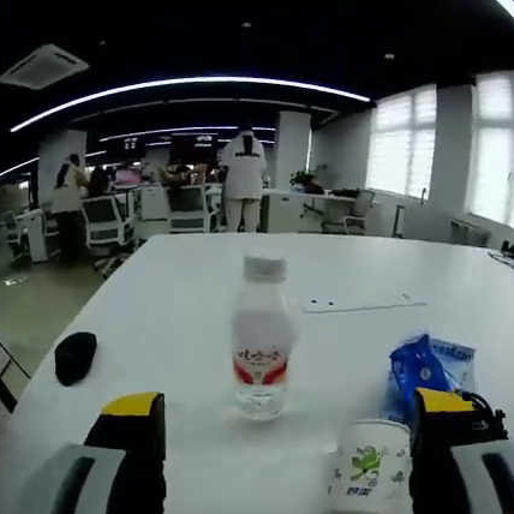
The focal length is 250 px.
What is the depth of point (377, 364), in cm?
33.3
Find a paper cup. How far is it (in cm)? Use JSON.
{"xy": [371, 466], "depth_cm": 14.1}
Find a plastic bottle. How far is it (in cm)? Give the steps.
Position in the image: (262, 324)
Endpoints: (232, 338), (294, 338)
Apparent size = 294 − 232 = 62 px
Real size ≈ 5.1 cm
Distance from the camera = focal length × real size / apparent size = 250 × 5.1 / 62 = 20.6 cm
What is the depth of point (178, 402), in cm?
24.7
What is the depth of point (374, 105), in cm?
379.7
